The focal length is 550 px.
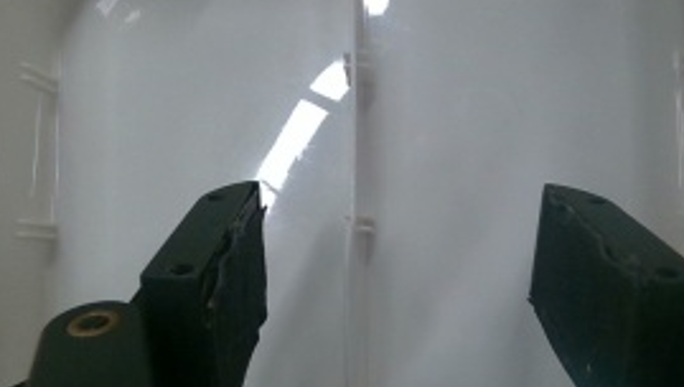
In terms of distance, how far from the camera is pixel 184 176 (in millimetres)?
142

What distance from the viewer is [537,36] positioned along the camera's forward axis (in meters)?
0.14

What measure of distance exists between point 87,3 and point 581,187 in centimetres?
13.6

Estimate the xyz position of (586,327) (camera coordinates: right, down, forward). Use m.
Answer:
(0.039, 0.021, 0.085)

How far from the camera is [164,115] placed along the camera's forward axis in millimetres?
145

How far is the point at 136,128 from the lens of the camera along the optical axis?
0.477 feet

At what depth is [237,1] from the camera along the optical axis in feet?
0.48

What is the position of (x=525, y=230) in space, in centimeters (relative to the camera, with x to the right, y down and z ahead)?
(4.5, 0.9, 13.3)

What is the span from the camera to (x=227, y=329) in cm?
8.3

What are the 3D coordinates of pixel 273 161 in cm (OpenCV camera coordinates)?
(-1.7, -0.8, 14.1)

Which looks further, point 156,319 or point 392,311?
point 392,311

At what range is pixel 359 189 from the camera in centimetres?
13.8

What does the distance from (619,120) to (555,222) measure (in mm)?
54

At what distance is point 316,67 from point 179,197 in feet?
0.16

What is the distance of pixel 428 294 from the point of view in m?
0.13

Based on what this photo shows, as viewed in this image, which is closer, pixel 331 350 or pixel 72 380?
pixel 72 380

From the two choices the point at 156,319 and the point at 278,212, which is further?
the point at 278,212

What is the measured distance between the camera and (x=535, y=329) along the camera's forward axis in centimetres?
12.9

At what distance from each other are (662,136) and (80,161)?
14.7 cm

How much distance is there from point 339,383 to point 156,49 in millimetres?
97

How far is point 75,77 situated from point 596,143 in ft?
0.44
